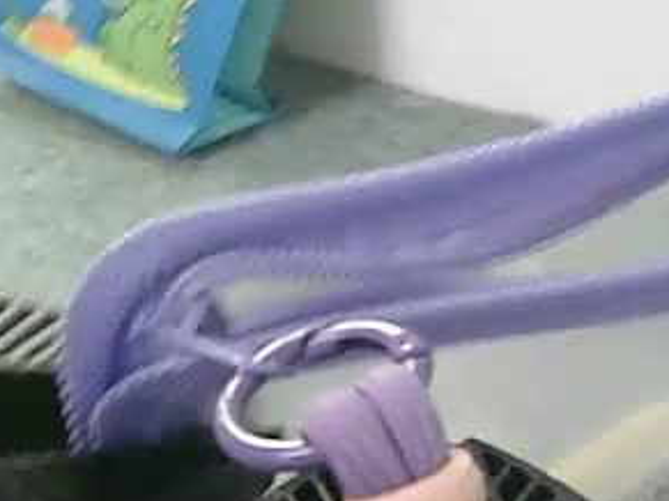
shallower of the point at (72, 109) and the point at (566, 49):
point at (566, 49)
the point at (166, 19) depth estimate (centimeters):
60.5
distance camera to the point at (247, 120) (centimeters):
61.1
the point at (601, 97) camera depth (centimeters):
56.6
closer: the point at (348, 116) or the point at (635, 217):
point at (635, 217)
